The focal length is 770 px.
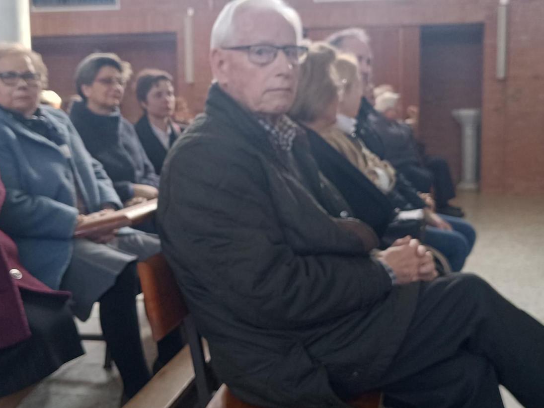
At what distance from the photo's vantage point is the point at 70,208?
2.60 metres

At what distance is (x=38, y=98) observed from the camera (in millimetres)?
2773

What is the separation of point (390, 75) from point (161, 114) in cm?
599

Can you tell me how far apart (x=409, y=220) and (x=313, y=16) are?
7.56m

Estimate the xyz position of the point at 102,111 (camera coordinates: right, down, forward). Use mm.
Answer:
(-814, -447, 3697)

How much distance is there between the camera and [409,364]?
1738 mm

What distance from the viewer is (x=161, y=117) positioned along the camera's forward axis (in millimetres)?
4309

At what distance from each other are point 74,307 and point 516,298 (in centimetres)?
263

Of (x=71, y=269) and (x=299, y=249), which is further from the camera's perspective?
(x=71, y=269)

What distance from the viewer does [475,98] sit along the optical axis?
1048 cm

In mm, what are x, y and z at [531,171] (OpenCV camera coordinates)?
(3214, -401, 9490)

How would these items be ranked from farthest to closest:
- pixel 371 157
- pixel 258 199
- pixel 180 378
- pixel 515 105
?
pixel 515 105
pixel 371 157
pixel 180 378
pixel 258 199

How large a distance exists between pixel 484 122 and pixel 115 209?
725 centimetres

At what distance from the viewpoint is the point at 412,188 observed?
3.64m

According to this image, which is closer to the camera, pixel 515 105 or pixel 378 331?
pixel 378 331

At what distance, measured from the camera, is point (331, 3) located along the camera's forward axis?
9.85m

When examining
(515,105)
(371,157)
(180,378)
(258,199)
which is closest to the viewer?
(258,199)

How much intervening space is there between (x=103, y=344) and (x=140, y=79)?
1.45 meters

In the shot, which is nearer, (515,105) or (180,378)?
(180,378)

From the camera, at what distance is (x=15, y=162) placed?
105 inches

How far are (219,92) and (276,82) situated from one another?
149mm

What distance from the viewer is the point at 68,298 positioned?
7.56 feet

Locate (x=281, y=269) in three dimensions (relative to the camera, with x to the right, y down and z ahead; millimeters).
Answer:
(21, 141, 1681)
